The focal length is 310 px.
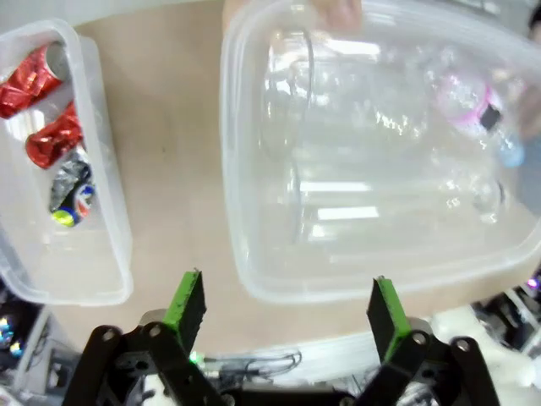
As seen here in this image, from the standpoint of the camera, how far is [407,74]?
326 millimetres

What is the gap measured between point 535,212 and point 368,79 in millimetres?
416

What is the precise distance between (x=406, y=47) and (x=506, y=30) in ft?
0.644

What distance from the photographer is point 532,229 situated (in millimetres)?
510

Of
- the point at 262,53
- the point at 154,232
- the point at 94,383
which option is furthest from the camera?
the point at 154,232

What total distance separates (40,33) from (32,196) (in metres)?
0.265

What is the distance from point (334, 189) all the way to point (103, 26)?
0.353m

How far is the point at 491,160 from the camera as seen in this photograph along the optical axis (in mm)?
405

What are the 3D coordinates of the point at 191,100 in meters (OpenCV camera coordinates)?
(-0.090, -0.122, 0.326)

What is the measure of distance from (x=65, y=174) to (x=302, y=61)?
1.026ft

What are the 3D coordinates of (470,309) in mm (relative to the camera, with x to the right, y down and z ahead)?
(574, 294, 716)

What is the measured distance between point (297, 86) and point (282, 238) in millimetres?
208

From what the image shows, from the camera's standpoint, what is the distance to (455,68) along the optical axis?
324mm

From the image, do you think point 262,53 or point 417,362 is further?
point 262,53

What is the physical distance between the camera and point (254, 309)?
51.1cm

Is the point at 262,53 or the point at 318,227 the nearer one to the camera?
the point at 262,53

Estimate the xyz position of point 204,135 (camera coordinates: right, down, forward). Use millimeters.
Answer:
(-78, -84, 349)

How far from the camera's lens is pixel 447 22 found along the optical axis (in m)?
0.287

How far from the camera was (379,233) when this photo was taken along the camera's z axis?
1.443 ft

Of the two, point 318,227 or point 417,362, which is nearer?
point 417,362

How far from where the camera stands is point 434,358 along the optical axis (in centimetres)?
8.6

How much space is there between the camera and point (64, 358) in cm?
186.0

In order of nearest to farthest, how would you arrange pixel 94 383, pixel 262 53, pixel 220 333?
pixel 94 383
pixel 262 53
pixel 220 333
